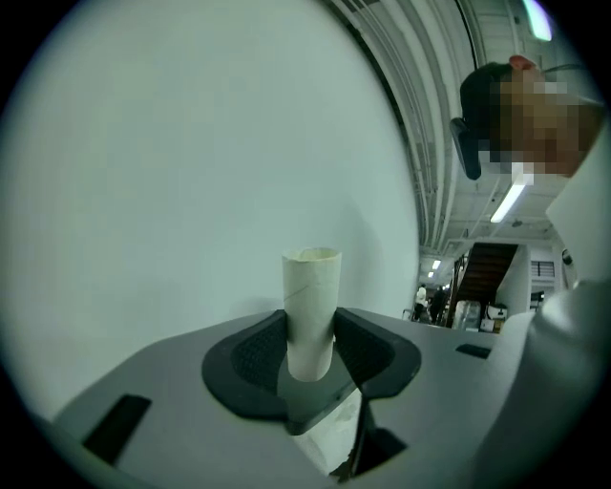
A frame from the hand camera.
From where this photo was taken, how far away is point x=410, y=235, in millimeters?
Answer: 1184 mm
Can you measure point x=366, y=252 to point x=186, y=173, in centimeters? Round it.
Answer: 38 cm
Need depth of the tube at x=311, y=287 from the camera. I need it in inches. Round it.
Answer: 4 in
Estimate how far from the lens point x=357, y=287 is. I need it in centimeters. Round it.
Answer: 34 cm
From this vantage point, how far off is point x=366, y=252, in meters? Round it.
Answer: 0.36 m
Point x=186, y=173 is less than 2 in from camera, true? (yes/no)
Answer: No
